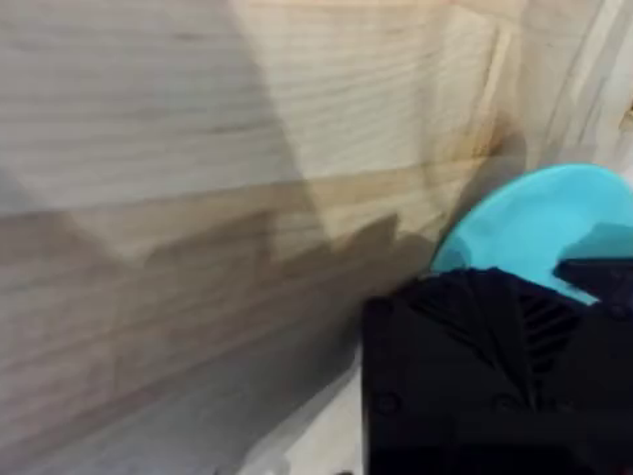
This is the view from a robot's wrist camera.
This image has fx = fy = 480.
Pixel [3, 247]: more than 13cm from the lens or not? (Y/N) N
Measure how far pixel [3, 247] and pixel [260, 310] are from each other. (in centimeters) I'd say 6.0cm.
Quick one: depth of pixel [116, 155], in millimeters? The camera is 73mm from pixel [116, 155].
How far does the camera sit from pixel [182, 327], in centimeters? Its depth is about 9.9cm.
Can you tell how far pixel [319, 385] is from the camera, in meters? It's roughly 0.162m from the lens.
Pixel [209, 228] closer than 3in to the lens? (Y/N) N
